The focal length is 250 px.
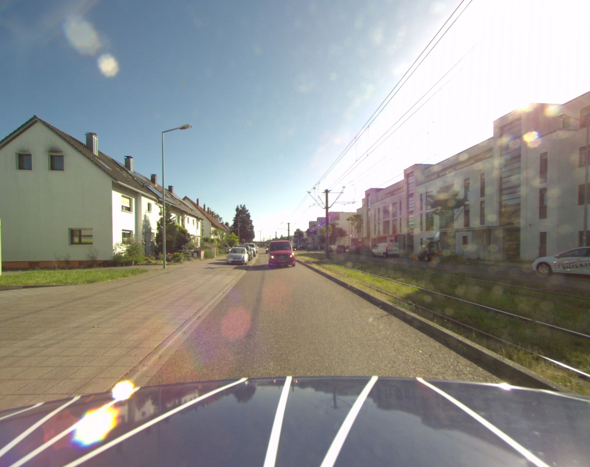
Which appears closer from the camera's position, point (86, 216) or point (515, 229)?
point (86, 216)

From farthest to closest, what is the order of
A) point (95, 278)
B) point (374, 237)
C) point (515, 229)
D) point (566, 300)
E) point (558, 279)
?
point (374, 237), point (515, 229), point (558, 279), point (95, 278), point (566, 300)

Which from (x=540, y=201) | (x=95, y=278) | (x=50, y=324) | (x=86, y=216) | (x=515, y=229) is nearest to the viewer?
(x=50, y=324)

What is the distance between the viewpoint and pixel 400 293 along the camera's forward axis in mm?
7870

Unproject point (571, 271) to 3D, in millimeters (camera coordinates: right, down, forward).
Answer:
(12733, 1768, 11870)

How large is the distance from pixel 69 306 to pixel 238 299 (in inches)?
174

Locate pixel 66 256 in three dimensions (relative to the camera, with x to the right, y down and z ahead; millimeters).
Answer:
(-16837, 1739, 18246)

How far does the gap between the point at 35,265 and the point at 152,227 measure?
8649 millimetres

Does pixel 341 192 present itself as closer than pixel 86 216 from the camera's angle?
No

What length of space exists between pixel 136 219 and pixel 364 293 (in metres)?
21.9

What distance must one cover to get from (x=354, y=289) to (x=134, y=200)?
21.6 meters

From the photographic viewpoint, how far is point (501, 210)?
79.7 feet

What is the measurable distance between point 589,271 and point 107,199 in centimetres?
2812

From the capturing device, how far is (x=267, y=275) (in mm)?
13934

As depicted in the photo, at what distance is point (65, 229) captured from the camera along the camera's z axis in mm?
18328

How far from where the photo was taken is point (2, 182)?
18.0 metres

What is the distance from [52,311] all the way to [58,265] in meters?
16.8

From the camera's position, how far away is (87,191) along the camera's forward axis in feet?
61.0

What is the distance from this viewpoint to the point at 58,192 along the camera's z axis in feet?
60.3

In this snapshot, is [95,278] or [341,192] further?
[341,192]

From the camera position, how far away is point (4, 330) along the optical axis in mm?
4541

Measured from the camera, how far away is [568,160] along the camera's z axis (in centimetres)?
1986

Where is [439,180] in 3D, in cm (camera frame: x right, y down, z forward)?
(1815, -655, 3281)
